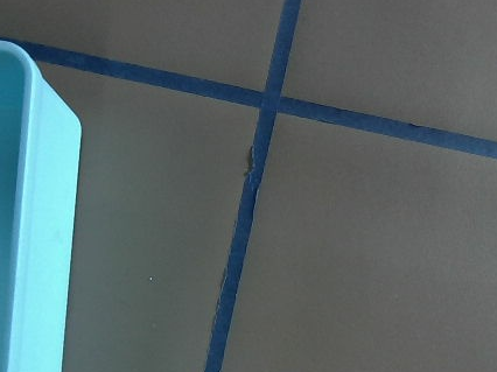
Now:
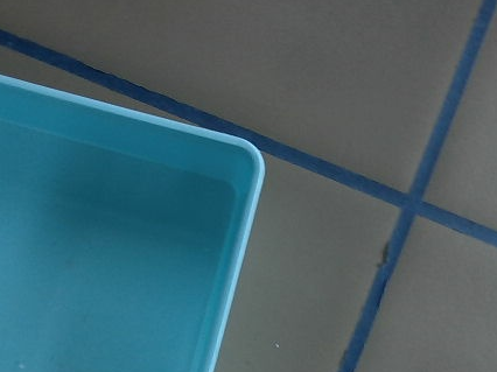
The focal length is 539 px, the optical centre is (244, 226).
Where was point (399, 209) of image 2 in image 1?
[258, 109]
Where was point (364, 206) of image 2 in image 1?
[219, 113]
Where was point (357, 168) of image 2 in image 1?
[205, 73]
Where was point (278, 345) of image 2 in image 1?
[152, 277]
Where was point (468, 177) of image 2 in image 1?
[327, 62]
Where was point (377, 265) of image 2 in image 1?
[244, 174]
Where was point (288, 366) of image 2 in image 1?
[167, 297]
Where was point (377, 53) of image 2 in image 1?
out of view
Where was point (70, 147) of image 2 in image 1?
out of view
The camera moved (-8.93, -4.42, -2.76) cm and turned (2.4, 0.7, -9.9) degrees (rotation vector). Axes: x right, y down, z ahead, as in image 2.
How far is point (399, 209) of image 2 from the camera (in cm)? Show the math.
Match in image 1: (258, 109)
Lens distortion: small
With the camera's turn undone = (258, 109) rotated by (-2.4, -0.7, 9.9) degrees = (269, 136)
Parallax in x = 269 - 399 = -130 px
Pixels from centre = 269 - 244 = 25 px
Depth = (focal length · move right - pixels from centre · move ahead) / parallax = (539 · (-8.93) - 25 · (-2.76)) / (-130) = (-4813.27 - (-69)) / (-130) = -4744.27 / (-130) = 36.5 cm
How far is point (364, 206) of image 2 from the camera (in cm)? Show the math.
Match in image 1: (219, 113)
Lens distortion: small
With the camera's turn undone = (219, 113) rotated by (-2.4, -0.7, 9.9) degrees = (230, 133)
Parallax in x = 230 - 364 = -134 px
Pixels from centre = 230 - 244 = -14 px
Depth = (focal length · move right - pixels from centre · move ahead) / parallax = (539 · (-8.93) - (-14) · (-2.76)) / (-134) = (-4813.27 - 38.64) / (-134) = -4851.91 / (-134) = 36.2 cm
